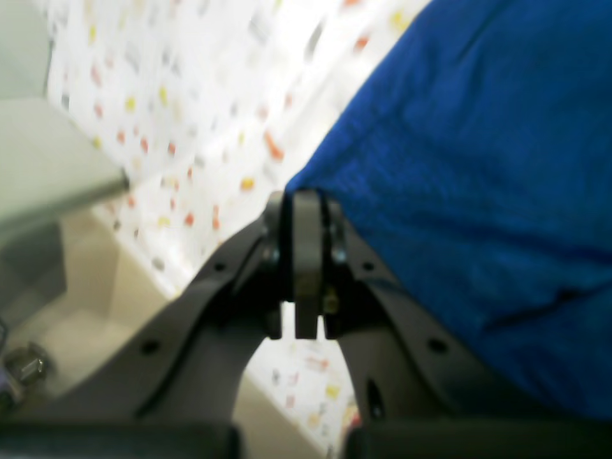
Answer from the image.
Prompt: what is distance of the surface at (x=361, y=20) to the camera
In inches, please. Return JSON.
Response: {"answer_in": 6.9}

Prompt: camera to the surface at (x=30, y=318) distance pls
In inches, please. Return JSON.
Response: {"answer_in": 19.0}

Prompt: At what distance from the camera does the surface at (x=115, y=271) appear, in inches? Return JSON.
Response: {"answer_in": 13.4}

Prompt: Measure the surface at (x=418, y=357) to the surface at (x=268, y=398), straight line. In inches, please. Return JSON.
Response: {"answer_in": 11.7}

Prompt: Does the camera see the surface at (x=243, y=113) from a shorter distance than the surface at (x=418, y=357)? Return JSON.
Response: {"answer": false}

Prompt: What's the distance from my viewpoint to the surface at (x=268, y=398), in inches? Return JSON.
Response: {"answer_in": 12.6}

Prompt: Find the depth of the surface at (x=321, y=92). In inches, please. Return JSON.
Response: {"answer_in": 7.8}

